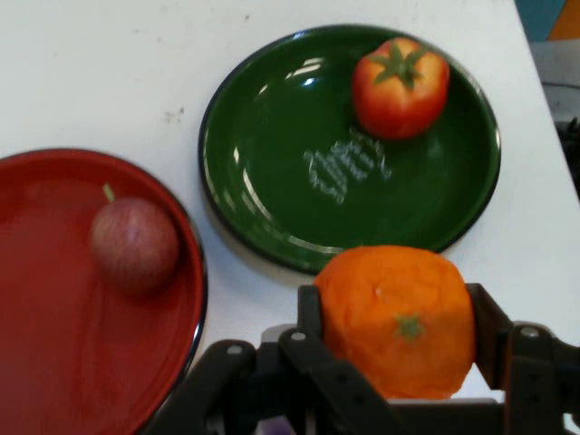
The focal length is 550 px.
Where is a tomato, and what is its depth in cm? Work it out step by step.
Position in the image: (400, 81)
Endpoints: (400, 38), (400, 138)
Apparent size = 138 - 38 = 100 px
Actual size ≈ 7.3 cm
Distance = focal length * actual size / apparent size = 550 * 7.3 / 100 = 40.1 cm
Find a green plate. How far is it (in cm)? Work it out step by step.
Position in the image: (301, 186)
Endpoints: (200, 171), (493, 119)
Apparent size = sqrt((493 - 200)^2 + (171 - 119)^2) = 298 px
Actual size ≈ 22.1 cm
Distance = focal length * actual size / apparent size = 550 * 22.1 / 298 = 40.8 cm
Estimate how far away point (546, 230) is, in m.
0.404
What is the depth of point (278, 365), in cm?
13.1
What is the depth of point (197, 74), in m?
0.491
